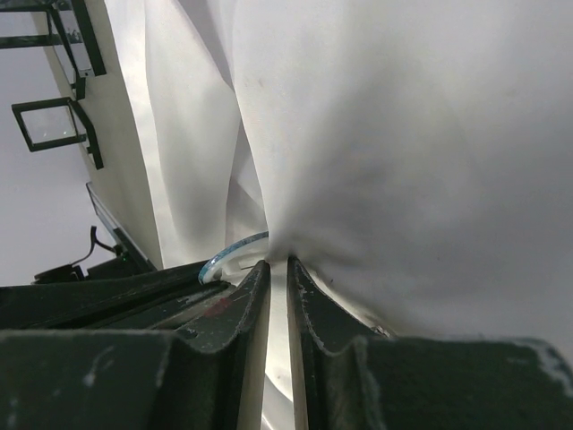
What's the distance from my viewpoint to pixel [123, 140]? I need it in cm. Number only.
=> 33.9
From pixel [250, 166], how far is pixel [482, 202]? I need it in cm. Number only.
=> 9.6
I want to know how far pixel [548, 73] is from the camera. I need it in cm. Number only.
=> 6.1
I want to know how far pixel [250, 166] is from the camera. I need it in cm. Number only.
=> 15.1
Check if pixel [482, 202] is closer to camera than pixel [133, 305]. (Y/N)
=> Y
Which one is more in the foreground, pixel [560, 251] or pixel [250, 131]?
=> pixel [560, 251]
how far is pixel [250, 131] from pixel [560, 251] in real life
I need it in cm. Number only.
=> 9.9
